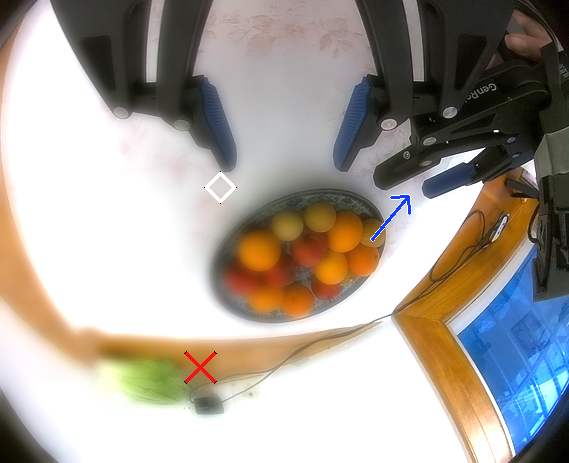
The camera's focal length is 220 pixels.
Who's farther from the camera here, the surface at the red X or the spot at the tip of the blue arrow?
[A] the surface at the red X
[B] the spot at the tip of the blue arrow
[A] the surface at the red X
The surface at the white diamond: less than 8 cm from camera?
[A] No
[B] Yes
[A] No
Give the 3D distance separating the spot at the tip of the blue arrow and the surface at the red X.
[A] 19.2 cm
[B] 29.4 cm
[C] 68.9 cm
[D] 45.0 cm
[D] 45.0 cm
